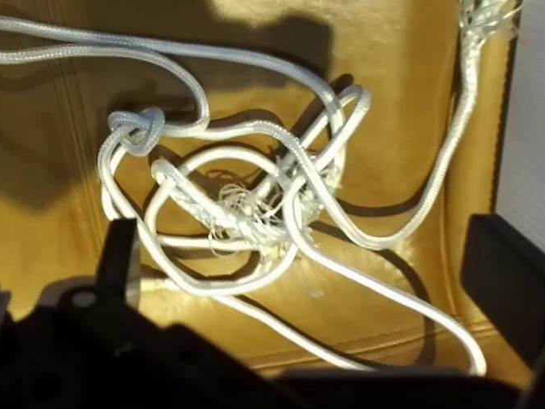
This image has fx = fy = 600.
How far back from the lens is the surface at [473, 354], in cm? The camera is 38 cm from the surface at [473, 354].
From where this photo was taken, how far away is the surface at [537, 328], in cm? Approximately 14 cm.
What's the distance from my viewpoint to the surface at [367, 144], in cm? Roughly 34 cm from the viewpoint.
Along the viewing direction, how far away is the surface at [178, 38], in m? Maybe 0.29 m.
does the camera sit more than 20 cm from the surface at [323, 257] Yes.
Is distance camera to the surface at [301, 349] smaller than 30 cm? No.
